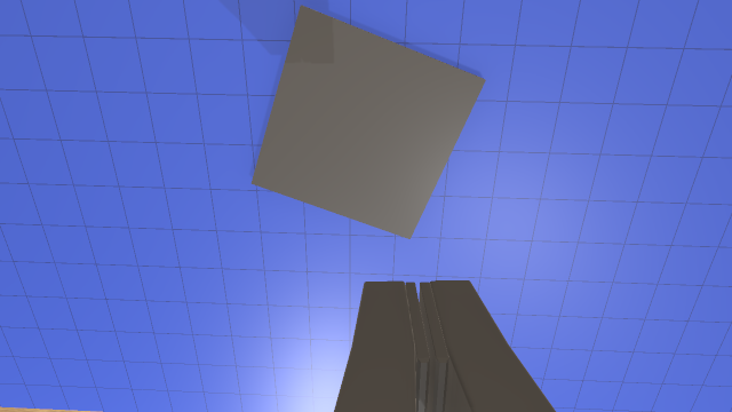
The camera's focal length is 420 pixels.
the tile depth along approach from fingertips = 9.4 cm
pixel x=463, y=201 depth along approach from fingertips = 9.7 cm
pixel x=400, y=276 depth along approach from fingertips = 9.9 cm
